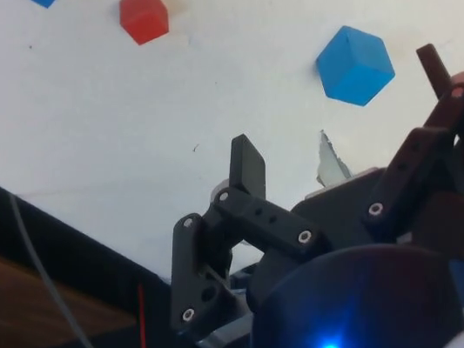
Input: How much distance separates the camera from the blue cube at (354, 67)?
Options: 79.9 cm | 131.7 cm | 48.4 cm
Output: 48.4 cm
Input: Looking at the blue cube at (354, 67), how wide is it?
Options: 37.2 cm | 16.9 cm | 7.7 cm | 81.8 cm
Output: 7.7 cm
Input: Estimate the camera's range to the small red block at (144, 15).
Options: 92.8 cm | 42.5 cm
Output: 42.5 cm
